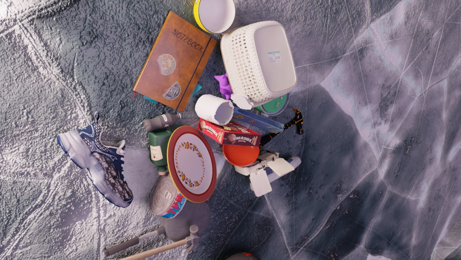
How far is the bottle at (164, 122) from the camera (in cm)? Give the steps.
Edge pixels: (143, 126), (181, 115)
Real size across the line of sight ≈ 11.2 cm
Apparent size = √((181 − 143)² + (126 − 115)²) = 40 px
Focal length ≈ 330 px
Distance = focal length × real size ÷ apparent size = 330 × 11.2 ÷ 40 = 92.4 cm
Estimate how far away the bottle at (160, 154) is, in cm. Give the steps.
Edge pixels: (165, 128), (159, 174)
Real size across the line of sight ≈ 13.5 cm
Apparent size = √((165 − 159)² + (174 − 128)²) = 46 px
Distance = focal length × real size ÷ apparent size = 330 × 13.5 ÷ 46 = 96.8 cm
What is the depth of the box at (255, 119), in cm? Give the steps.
Edge pixels: (233, 111), (283, 130)
Real size across the line of sight ≈ 17.6 cm
Apparent size = √((283 − 233)² + (130 − 111)²) = 53 px
Distance = focal length × real size ÷ apparent size = 330 × 17.6 ÷ 53 = 109.6 cm
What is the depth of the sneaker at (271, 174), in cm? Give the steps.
Edge pixels: (249, 186), (299, 157)
Real size across the line of sight ≈ 21.1 cm
Apparent size = √((299 − 249)² + (186 − 157)²) = 58 px
Distance = focal length × real size ÷ apparent size = 330 × 21.1 ÷ 58 = 120.1 cm
